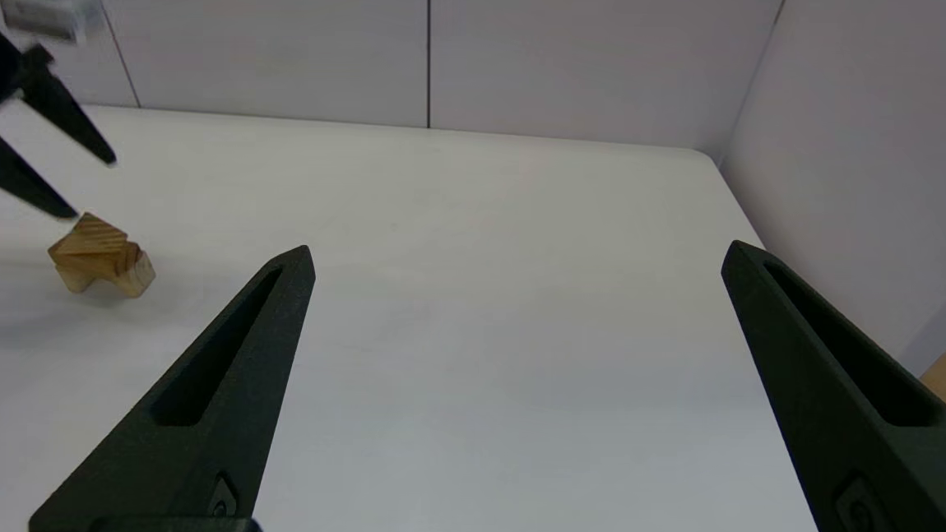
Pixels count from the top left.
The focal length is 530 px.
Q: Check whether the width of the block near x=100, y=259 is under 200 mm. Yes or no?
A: Yes
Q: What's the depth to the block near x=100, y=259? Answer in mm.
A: 414 mm
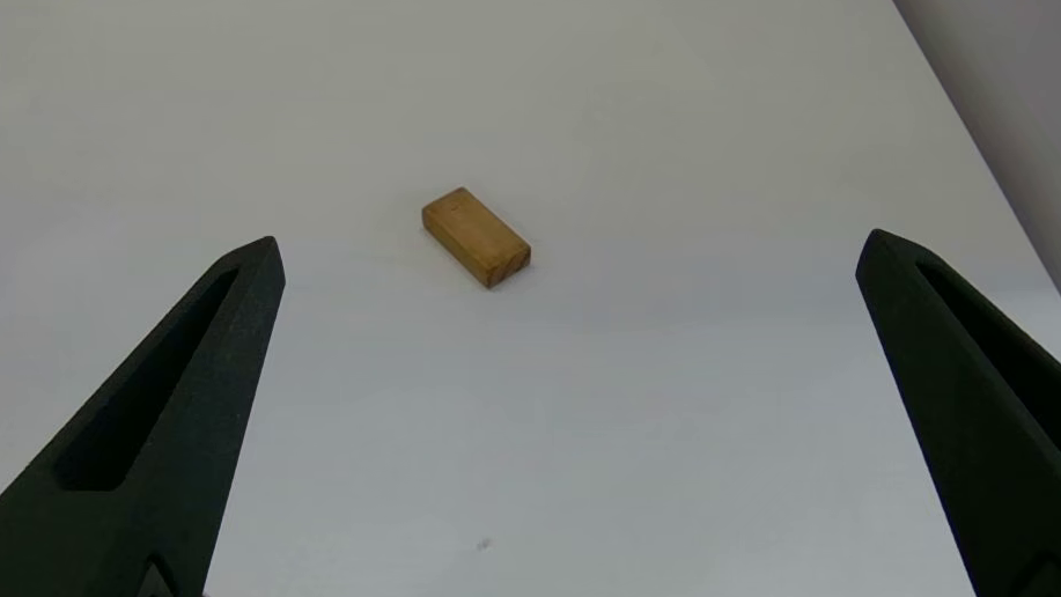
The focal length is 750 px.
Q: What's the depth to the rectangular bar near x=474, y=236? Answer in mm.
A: 392 mm
